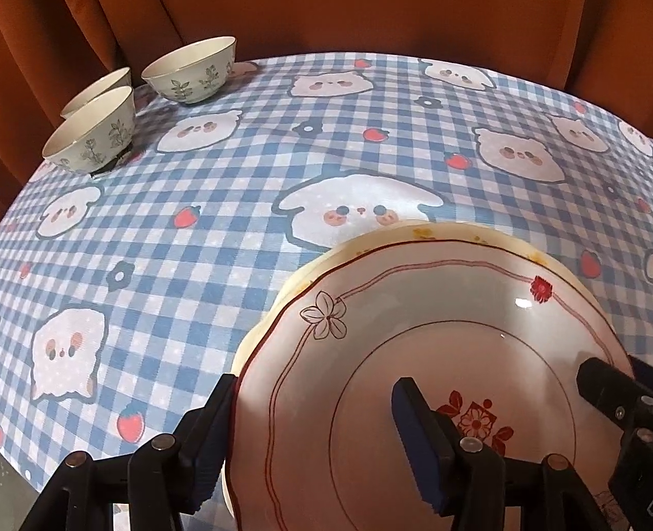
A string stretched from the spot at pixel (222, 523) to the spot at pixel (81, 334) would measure 174 mm.
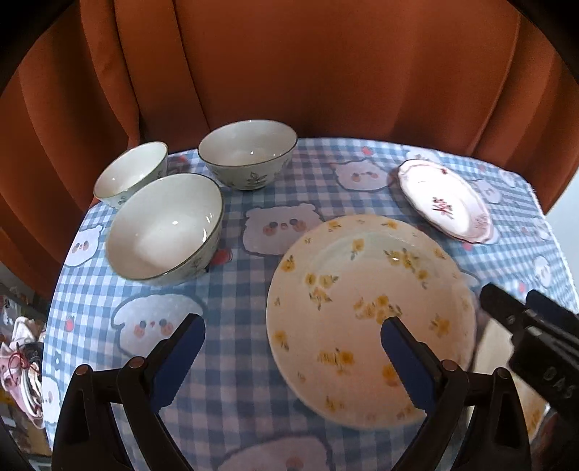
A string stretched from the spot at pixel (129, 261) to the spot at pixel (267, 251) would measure 151 mm.
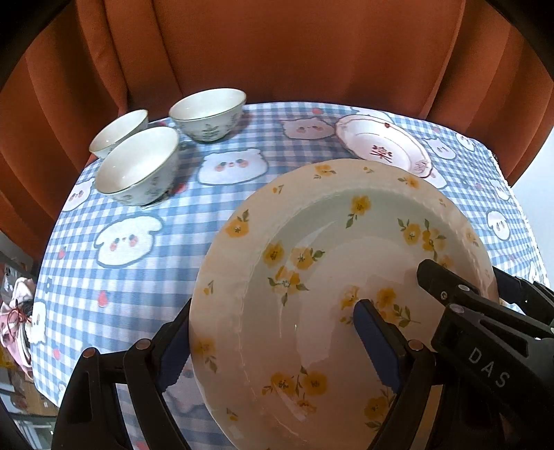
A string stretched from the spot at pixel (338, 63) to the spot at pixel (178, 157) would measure 369 mm.
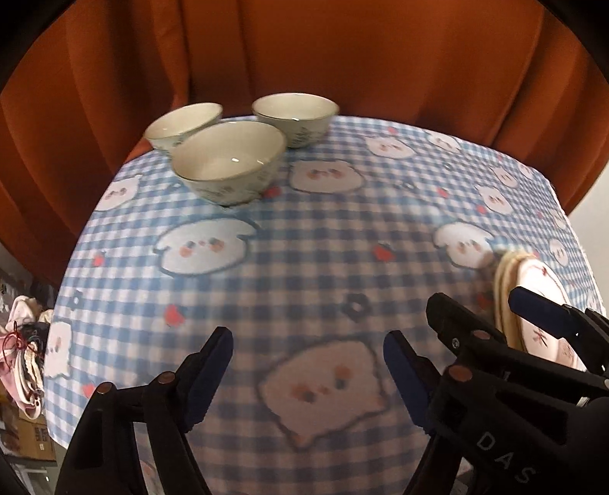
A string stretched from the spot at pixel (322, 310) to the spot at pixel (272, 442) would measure 125 mm.
